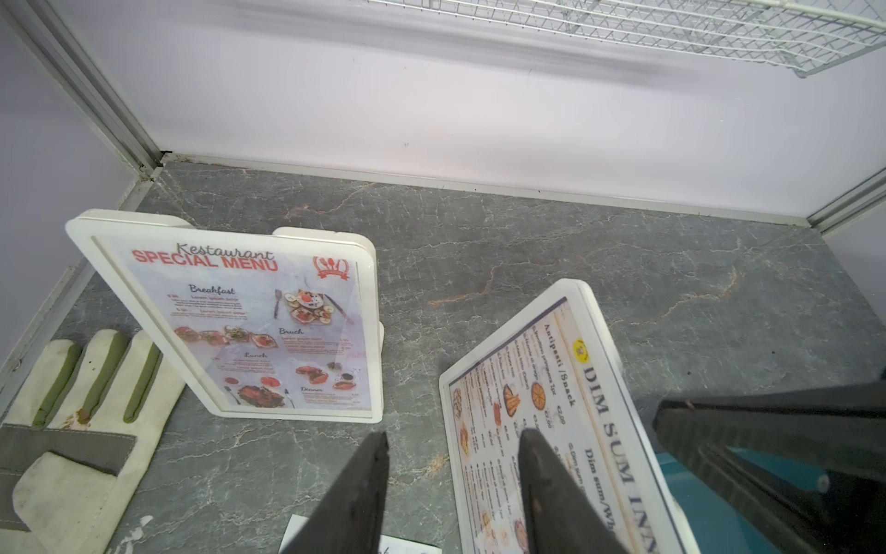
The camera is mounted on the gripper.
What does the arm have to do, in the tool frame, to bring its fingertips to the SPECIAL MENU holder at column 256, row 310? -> 13.1 cm left; 3.0 cm down; 11.8 cm forward
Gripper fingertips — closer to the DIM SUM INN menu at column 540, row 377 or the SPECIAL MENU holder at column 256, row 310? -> DIM SUM INN menu
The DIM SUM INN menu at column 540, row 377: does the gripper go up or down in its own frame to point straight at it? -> down
